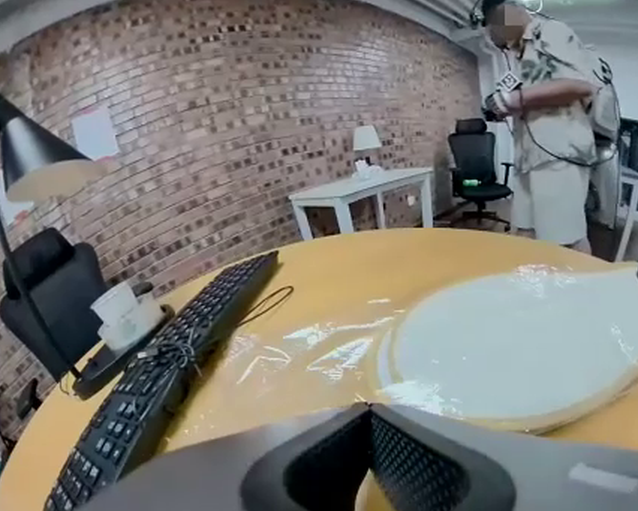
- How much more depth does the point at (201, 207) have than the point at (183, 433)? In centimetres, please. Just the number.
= 119
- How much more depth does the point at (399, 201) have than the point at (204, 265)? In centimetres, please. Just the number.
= 79
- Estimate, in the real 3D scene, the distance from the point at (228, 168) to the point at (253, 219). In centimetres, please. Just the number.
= 35
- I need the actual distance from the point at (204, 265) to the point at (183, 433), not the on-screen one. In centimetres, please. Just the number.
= 139
